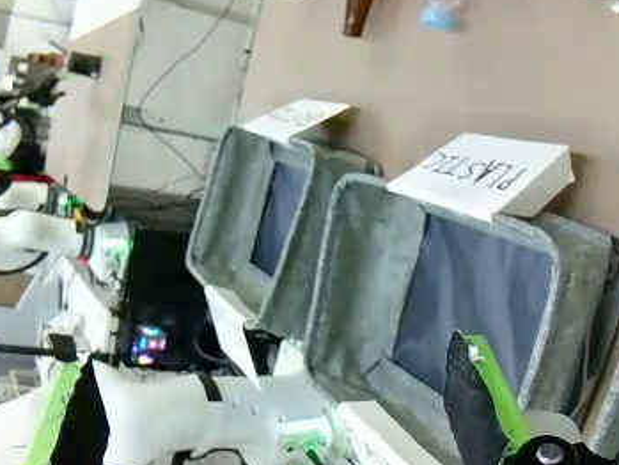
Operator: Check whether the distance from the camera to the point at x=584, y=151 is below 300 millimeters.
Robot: No
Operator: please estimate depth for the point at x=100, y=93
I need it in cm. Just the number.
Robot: 201.5
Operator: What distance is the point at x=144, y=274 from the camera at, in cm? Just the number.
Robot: 197.9
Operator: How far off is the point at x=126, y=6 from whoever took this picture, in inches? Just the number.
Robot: 74.0
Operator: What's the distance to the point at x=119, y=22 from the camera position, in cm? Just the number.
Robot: 193.8
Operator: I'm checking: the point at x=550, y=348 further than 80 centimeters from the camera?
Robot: No
